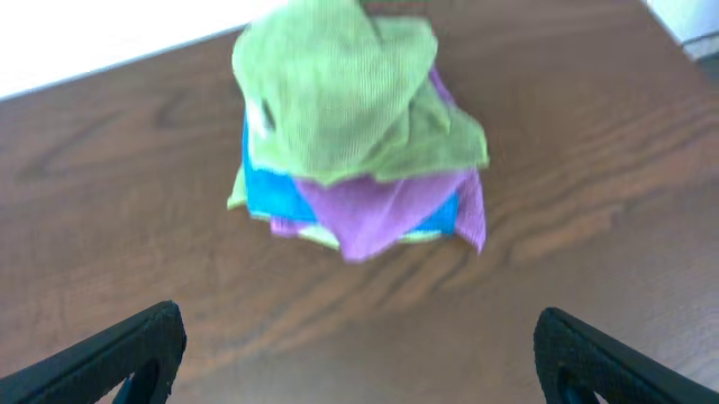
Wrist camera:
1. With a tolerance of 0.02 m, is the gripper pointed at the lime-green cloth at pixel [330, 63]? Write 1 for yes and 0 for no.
0
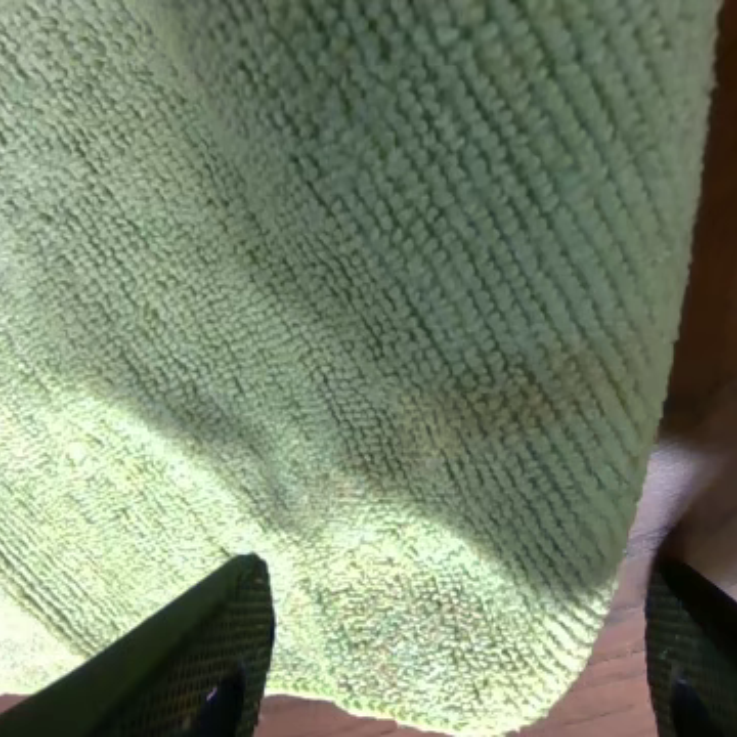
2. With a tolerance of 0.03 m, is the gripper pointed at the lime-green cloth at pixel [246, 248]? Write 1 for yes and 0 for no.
0
